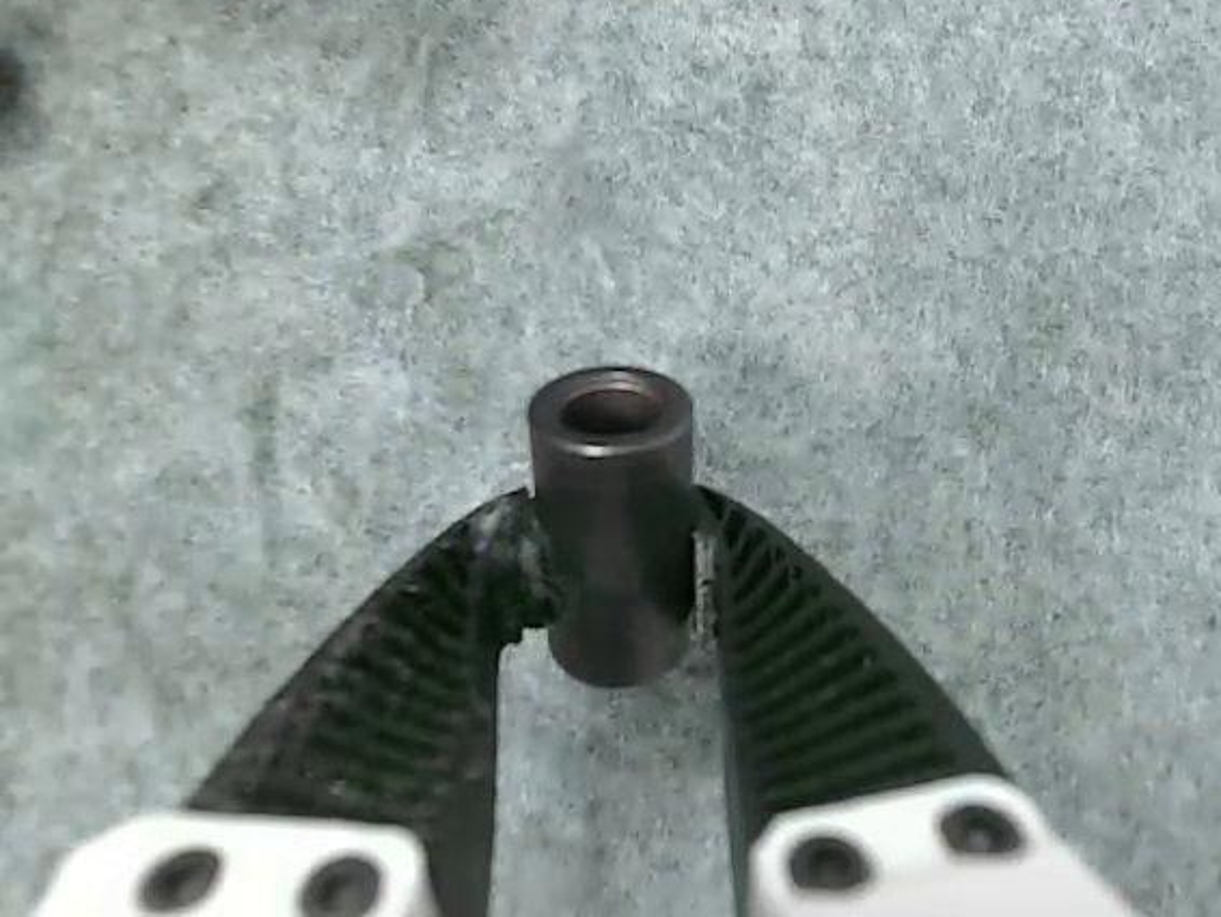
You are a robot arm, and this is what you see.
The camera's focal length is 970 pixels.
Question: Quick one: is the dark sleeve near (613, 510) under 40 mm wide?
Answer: Yep.

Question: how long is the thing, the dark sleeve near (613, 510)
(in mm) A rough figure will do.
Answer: Estimated 42 mm.

